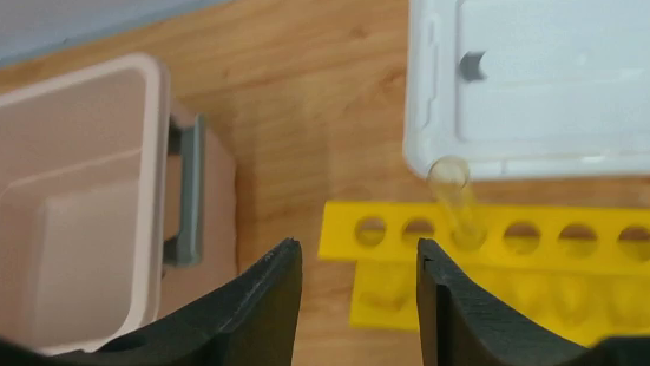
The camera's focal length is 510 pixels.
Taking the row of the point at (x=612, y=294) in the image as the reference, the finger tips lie above it.
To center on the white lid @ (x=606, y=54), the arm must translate right.
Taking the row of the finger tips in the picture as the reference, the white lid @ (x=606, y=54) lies above it.
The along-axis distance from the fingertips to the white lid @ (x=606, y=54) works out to 10.6 inches.
